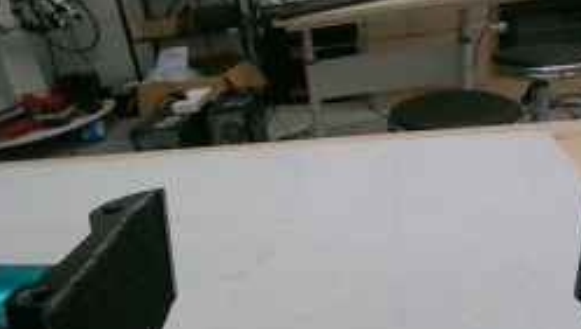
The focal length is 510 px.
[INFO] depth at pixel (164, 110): 179 centimeters
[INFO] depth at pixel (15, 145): 273 centimeters
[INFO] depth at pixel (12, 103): 285 centimeters
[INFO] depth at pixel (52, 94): 285 centimeters
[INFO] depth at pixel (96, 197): 41 centimeters
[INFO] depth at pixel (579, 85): 242 centimeters
